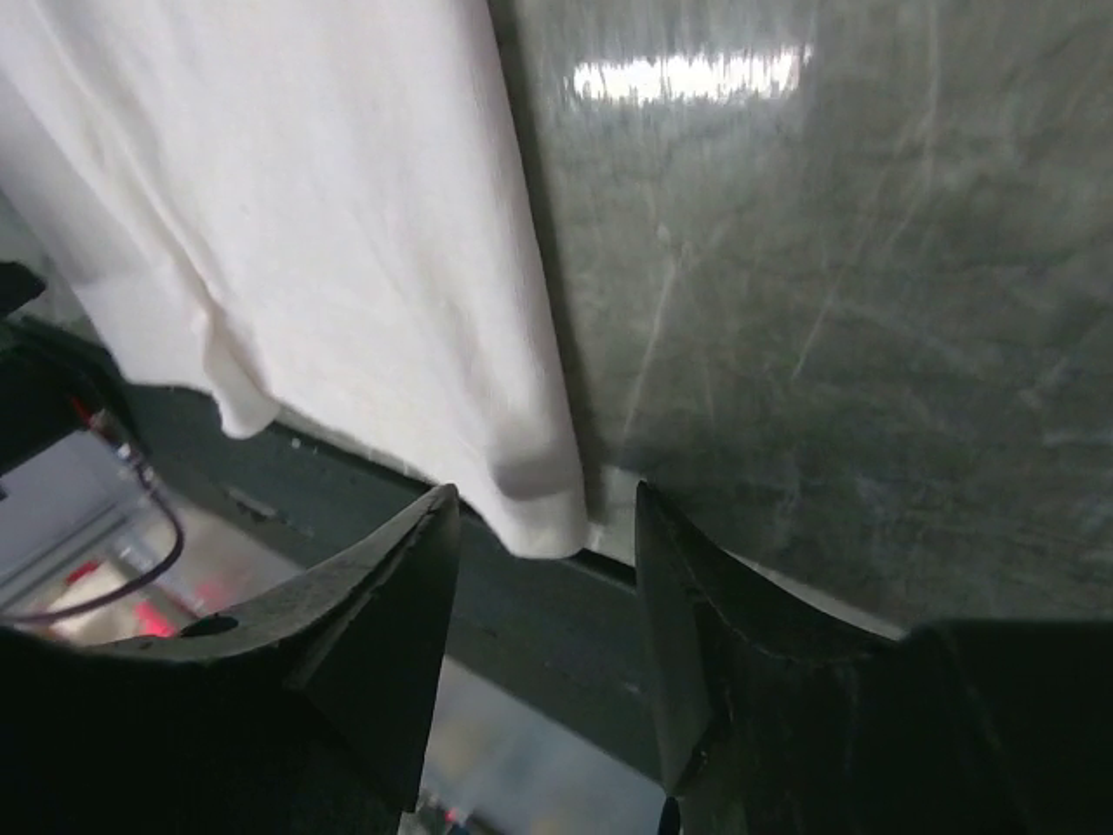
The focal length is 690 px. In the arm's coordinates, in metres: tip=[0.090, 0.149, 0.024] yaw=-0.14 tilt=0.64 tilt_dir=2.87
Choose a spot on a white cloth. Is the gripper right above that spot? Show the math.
White cloth: at (272, 190)
Going straight down, the gripper lands at: (549, 495)
Offset right in the image: about -0.086 m
Offset up in the image: about 0.042 m
Image right, in the arm's axes = (cos(yaw), sin(yaw)) = (cos(-0.14), sin(-0.14)) = (0.990, -0.140)
Image up, in the arm's axes = (-sin(yaw), cos(yaw)) = (0.140, 0.990)
Move = offset right * image right + offset up * image up = -0.086 * (0.990, -0.140) + 0.042 * (0.140, 0.990) = (-0.079, 0.054) m
New position = tip + move = (0.090, 0.149) + (-0.079, 0.054) = (0.011, 0.203) m
Length of the move = sqrt((-0.079)^2 + 0.054^2) = 0.096 m
Lined up (within 0.02 m)? 0.096 >= 0.02, so no
